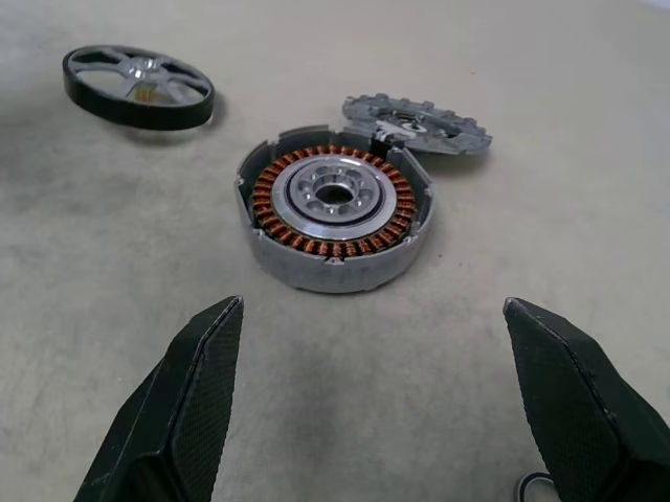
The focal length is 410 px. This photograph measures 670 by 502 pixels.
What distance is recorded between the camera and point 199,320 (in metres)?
0.087

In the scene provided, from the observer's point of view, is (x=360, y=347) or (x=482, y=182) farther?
(x=482, y=182)

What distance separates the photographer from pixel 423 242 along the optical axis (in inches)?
7.73

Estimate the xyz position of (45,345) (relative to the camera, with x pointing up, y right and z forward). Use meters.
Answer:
(-0.033, -0.100, 0.144)

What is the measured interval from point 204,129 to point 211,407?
20.4cm

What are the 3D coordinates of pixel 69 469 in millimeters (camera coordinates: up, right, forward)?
(-65, -77, 121)

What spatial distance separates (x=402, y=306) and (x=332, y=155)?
0.082m

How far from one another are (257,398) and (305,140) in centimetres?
12.9

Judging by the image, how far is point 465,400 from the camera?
5.67 inches

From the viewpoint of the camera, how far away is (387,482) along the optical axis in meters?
0.126

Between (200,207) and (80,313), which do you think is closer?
(80,313)

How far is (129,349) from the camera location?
147 mm

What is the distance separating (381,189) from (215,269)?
0.081 metres

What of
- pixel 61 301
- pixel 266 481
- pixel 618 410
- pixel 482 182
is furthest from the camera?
pixel 482 182

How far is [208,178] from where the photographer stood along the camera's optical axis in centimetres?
21.5

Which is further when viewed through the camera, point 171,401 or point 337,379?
point 337,379

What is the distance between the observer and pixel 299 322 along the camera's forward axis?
16.1 cm

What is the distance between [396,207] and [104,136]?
17.2 centimetres

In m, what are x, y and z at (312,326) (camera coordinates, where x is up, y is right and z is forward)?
(-0.029, -0.006, 0.160)

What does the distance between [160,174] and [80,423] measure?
0.127m

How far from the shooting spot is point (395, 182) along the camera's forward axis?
191 mm

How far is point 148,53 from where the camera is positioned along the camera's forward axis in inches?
9.73

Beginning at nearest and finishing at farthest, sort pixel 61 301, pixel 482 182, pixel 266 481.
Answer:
pixel 266 481
pixel 61 301
pixel 482 182
